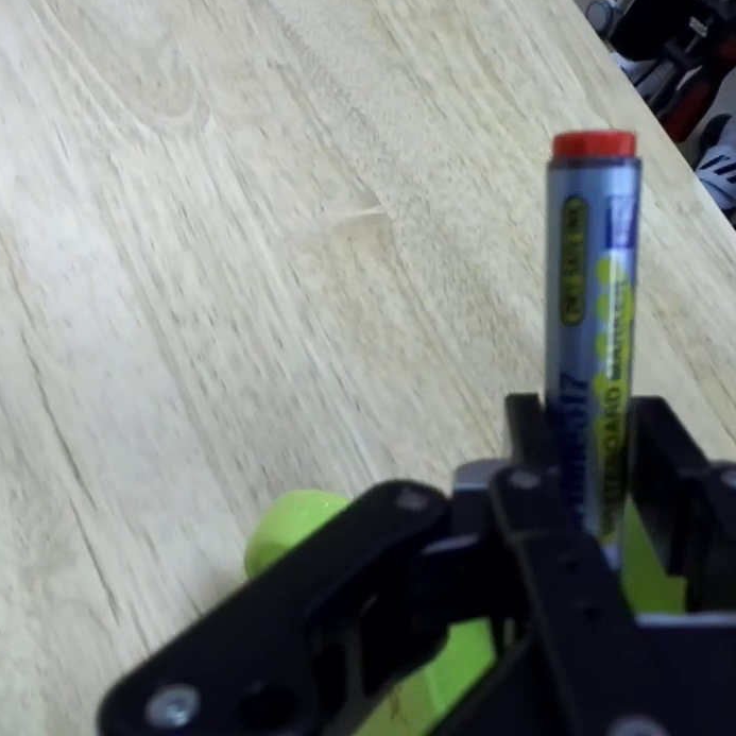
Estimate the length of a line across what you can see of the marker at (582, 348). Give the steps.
Physical span ≈ 1.7 cm
Edges: (545, 347), (632, 351)
Apparent span = √((632 - 545)² + (351 - 347)²) = 87 px
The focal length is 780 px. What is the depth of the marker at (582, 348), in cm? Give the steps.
Depth = focal length · physical span / apparent span = 780 · 1.7 / 87 = 15.2 cm
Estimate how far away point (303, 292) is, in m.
0.303
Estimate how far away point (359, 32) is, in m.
0.381
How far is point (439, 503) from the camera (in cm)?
11.9
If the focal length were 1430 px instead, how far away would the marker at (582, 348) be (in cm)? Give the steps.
Depth = focal length · physical span / apparent span = 1430 · 1.7 / 87 = 27.9 cm
